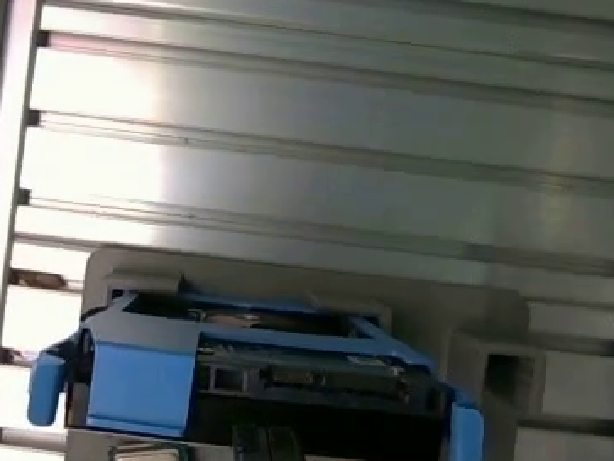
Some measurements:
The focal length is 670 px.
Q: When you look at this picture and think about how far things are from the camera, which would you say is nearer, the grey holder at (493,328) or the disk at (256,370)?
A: The disk
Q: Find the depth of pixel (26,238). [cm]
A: ~31.9 centimeters
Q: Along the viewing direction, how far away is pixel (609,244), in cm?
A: ~35.5 centimeters
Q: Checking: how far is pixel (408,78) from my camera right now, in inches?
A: ~13.4 inches
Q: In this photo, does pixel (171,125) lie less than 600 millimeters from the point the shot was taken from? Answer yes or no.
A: Yes
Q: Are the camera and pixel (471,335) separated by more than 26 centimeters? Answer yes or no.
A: Yes
